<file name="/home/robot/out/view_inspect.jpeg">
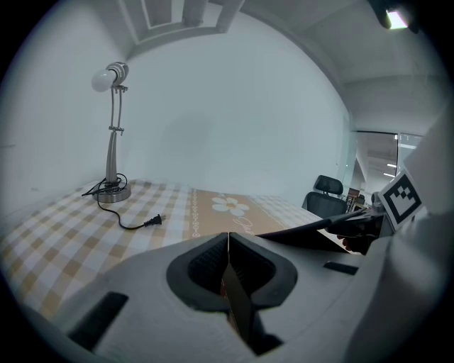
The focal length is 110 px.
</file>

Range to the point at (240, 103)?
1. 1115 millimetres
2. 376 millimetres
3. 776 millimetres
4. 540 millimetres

4.

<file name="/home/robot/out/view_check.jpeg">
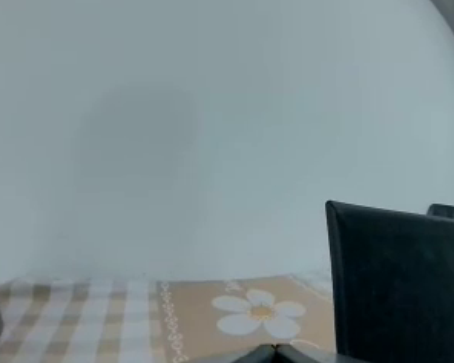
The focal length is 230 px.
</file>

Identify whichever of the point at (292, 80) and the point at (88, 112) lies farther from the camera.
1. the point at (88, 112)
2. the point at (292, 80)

2.

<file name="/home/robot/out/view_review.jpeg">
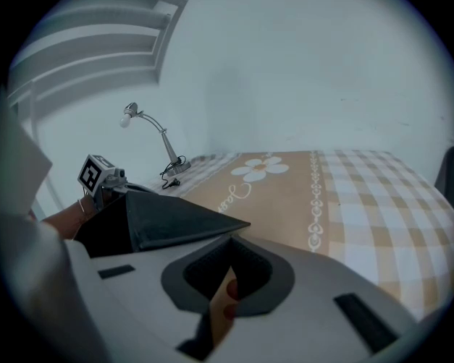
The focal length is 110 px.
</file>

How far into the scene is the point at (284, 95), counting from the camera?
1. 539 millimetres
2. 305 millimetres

2.

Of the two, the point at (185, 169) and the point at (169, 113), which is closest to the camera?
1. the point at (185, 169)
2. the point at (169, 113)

1.

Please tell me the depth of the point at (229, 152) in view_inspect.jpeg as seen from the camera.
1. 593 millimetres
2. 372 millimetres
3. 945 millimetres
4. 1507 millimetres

1.

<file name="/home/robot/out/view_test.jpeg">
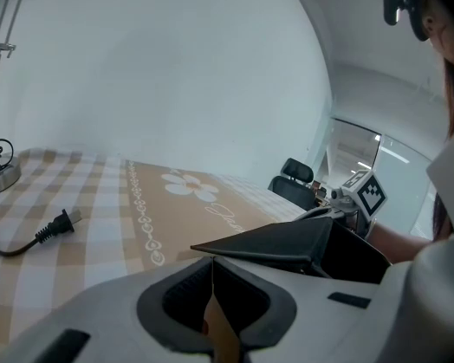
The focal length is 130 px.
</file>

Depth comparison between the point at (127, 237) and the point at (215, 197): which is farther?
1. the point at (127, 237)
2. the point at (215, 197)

2.

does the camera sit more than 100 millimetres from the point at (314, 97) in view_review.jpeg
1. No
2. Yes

2.

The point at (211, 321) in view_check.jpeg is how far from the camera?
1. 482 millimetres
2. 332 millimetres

2.

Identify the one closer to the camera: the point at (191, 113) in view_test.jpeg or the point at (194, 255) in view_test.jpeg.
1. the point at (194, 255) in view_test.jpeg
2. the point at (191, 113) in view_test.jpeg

1.

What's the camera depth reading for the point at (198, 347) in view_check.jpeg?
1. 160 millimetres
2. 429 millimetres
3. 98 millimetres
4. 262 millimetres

4.

